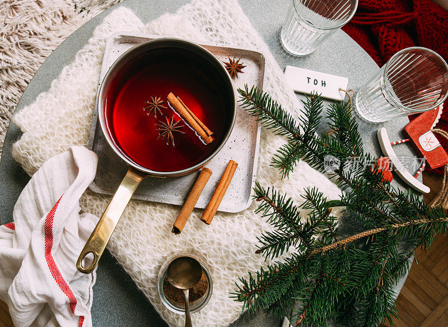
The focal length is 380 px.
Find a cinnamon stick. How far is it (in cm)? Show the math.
Location: (191, 201)
Opposite edges: (174, 233), (208, 168)
Size in pixels = sqrt((208 - 174)**2 + (233 - 168)**2) = 73 px
True size ~ 8.2 cm
Depth = focal length * true size / size in pixels = 380 * 8.2 / 73 = 42.7 cm
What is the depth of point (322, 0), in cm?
47.8
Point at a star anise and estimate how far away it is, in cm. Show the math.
Location: (168, 129)
Opposite edges: (157, 137), (183, 125)
Size in pixels = sqrt((183 - 157)**2 + (137 - 125)**2) = 29 px
True size ~ 3.1 cm
Depth = focal length * true size / size in pixels = 380 * 3.1 / 29 = 40.6 cm
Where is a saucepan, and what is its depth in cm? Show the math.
Location: (158, 120)
Opposite edges: (83, 272), (197, 45)
Size in pixels = sqrt((197 - 83)**2 + (272 - 45)**2) = 254 px
True size ~ 27.1 cm
Depth = focal length * true size / size in pixels = 380 * 27.1 / 254 = 40.5 cm
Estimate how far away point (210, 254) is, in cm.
43.6
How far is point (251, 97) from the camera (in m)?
0.40
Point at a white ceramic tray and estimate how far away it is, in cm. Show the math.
Location: (231, 150)
Opposite edges: (89, 148), (259, 134)
Size in pixels = sqrt((259 - 89)**2 + (148 - 134)**2) = 171 px
True size ~ 19.7 cm
Depth = focal length * true size / size in pixels = 380 * 19.7 / 171 = 43.8 cm
